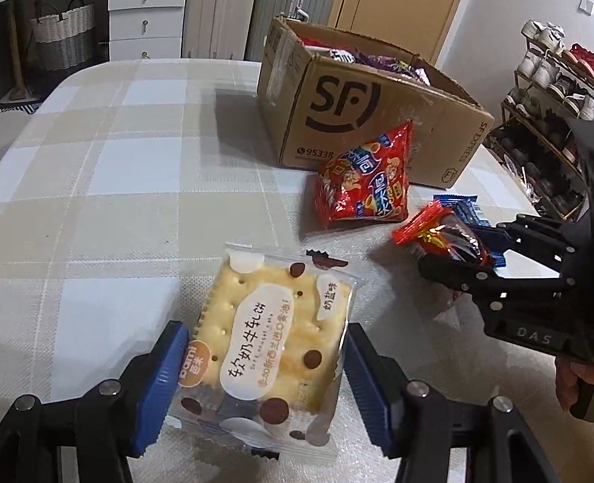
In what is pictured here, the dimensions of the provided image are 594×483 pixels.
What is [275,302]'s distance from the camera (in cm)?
11.4

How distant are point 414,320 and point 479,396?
0.081m

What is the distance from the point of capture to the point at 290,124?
9.84 inches

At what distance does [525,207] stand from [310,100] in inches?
16.35

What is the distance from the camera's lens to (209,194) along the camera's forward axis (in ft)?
0.779

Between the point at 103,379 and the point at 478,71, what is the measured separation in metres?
2.980

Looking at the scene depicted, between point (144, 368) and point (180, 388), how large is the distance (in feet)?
0.077

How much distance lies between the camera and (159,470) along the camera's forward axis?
107 millimetres

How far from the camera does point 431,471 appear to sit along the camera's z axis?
44 millimetres

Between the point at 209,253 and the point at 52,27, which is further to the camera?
the point at 52,27

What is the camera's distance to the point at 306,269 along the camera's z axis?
124 millimetres

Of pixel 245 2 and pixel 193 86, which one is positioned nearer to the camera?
pixel 193 86

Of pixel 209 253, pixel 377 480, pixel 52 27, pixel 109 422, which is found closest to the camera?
pixel 109 422

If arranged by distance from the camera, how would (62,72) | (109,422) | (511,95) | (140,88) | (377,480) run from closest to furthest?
(109,422), (377,480), (140,88), (62,72), (511,95)

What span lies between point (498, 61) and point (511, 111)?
26.24 inches

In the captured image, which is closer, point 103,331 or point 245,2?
point 103,331

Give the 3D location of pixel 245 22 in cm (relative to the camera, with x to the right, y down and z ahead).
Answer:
(-23.8, -113.8, 128.5)

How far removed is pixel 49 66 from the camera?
3.571 feet

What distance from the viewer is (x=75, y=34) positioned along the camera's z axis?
102.0 cm

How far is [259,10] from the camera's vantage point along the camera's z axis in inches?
48.78

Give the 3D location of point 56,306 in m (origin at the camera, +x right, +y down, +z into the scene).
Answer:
(-0.148, 0.040, 0.145)

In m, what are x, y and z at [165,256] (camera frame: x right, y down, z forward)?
(-0.087, 0.010, 0.190)

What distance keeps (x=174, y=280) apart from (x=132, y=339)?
0.047m
